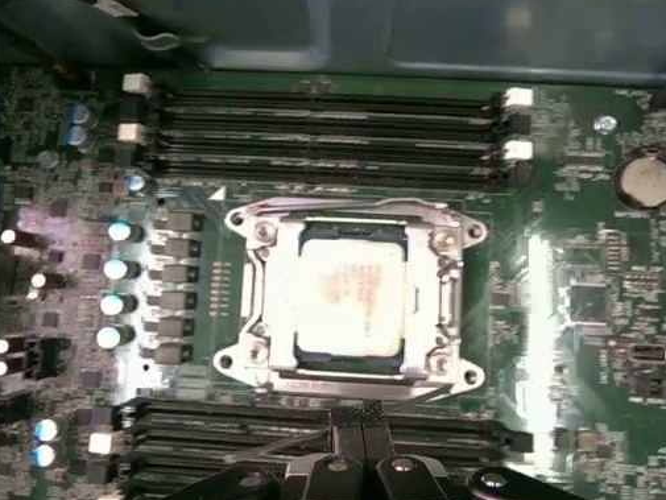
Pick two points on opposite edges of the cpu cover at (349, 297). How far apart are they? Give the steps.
True size ≈ 7.6 cm
Opposite edges: (348, 398), (351, 200)
Apparent size = √((351 − 348)² + (398 − 200)²) = 198 px
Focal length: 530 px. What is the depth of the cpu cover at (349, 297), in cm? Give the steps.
Distance = focal length × true size / apparent size = 530 × 7.6 / 198 = 20.3 cm
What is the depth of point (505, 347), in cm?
20.1
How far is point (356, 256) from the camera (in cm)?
19.9
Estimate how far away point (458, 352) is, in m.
0.197
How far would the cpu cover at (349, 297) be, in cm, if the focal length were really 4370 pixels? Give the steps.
Distance = focal length × true size / apparent size = 4370 × 7.6 / 198 = 167.7 cm
